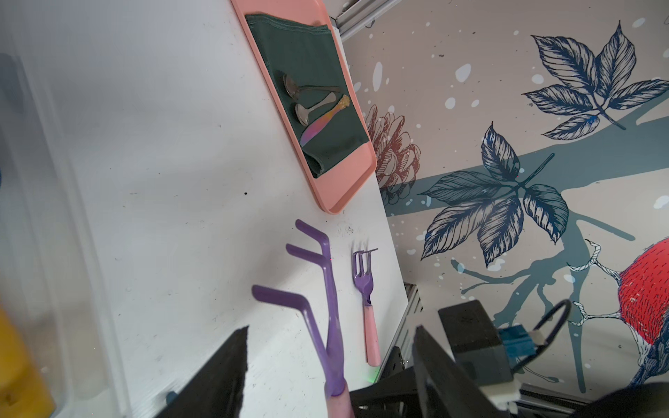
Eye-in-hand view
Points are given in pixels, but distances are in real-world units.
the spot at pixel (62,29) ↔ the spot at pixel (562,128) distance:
73 cm.
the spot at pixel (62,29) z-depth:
19 cm.
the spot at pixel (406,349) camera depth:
60 cm.
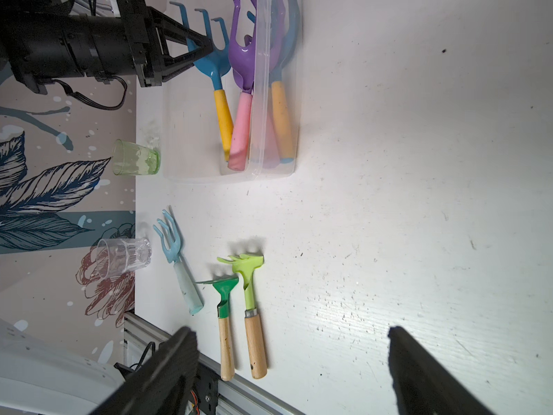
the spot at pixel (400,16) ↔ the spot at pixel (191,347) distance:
33 cm.
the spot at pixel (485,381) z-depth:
20 cm.
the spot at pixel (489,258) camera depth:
20 cm.
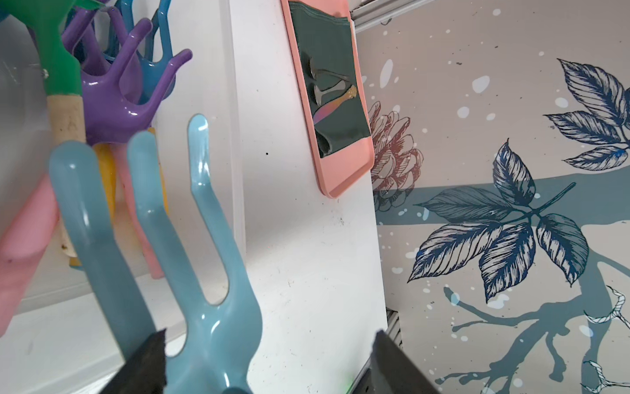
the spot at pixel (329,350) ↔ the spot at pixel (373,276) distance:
24 cm.
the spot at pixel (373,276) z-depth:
72 cm.
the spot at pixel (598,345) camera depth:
67 cm.
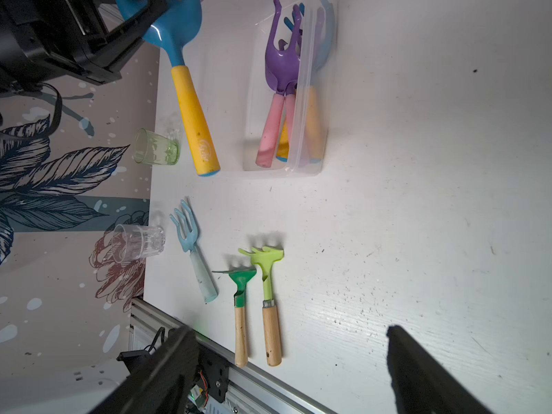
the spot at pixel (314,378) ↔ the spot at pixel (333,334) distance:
7 cm.
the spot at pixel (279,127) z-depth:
35 cm.
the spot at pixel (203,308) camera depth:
49 cm.
